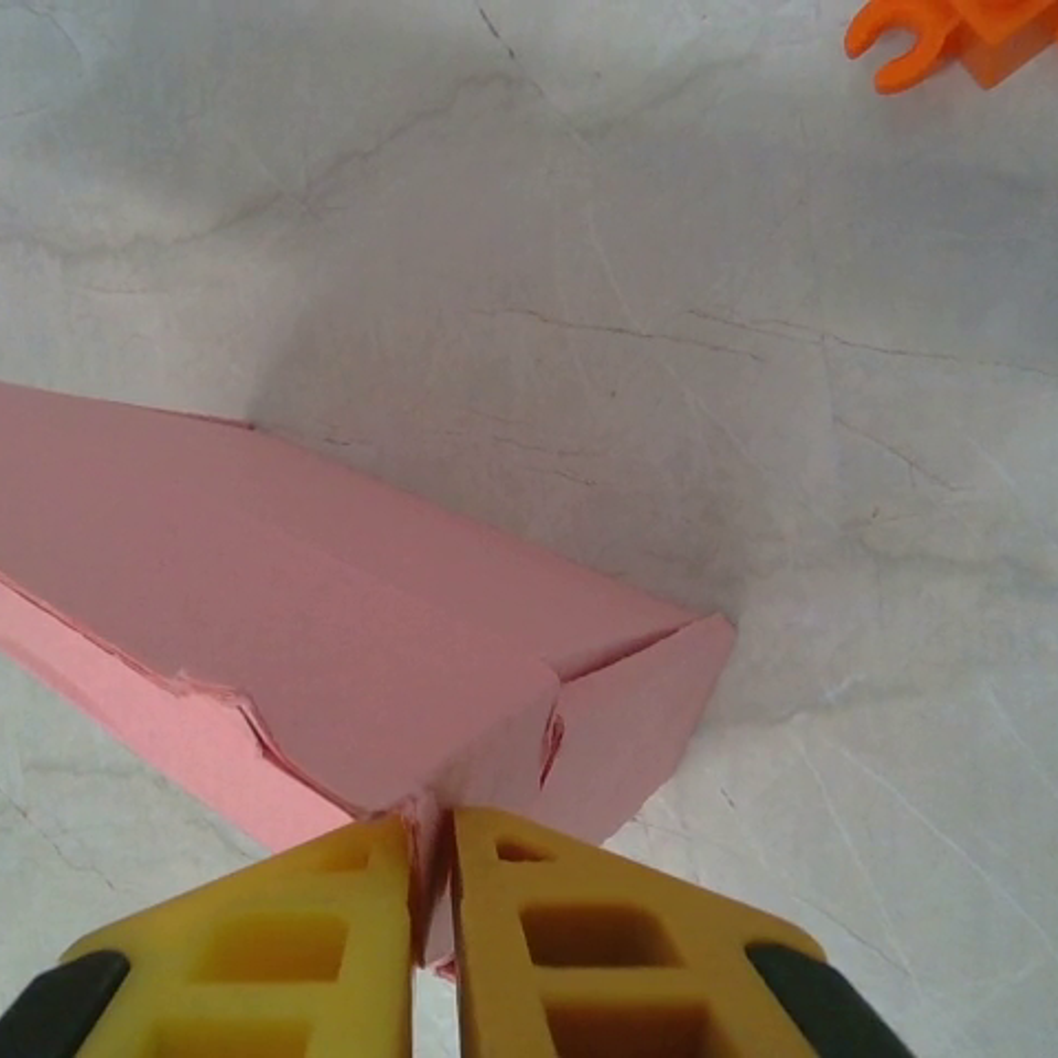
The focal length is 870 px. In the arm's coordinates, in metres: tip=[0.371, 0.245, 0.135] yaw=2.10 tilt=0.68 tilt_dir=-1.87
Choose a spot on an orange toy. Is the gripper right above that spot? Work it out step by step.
Orange toy: at (990, 34)
Going straight down, the gripper lands at: (558, 775)
Offset right in the picture ~ 0.061 m
Offset up in the picture ~ 0.122 m
Picture right, in the arm's axes = (cos(yaw), sin(yaw)) = (cos(2.10), sin(2.10)) = (-0.505, 0.863)
Picture up, in the arm's axes = (-sin(yaw), cos(yaw)) = (-0.863, -0.505)
Move = offset right * picture right + offset up * picture up = 0.061 * (-0.505, 0.863) + 0.122 * (-0.863, -0.505) = (-0.136, -0.009) m
New position = tip + move = (0.371, 0.245) + (-0.136, -0.009) = (0.235, 0.236) m
Distance to move = sqrt((-0.136)**2 + (-0.009)**2) = 0.136 m
Lined up (within 0.02 m)? 0.136 >= 0.02, so no
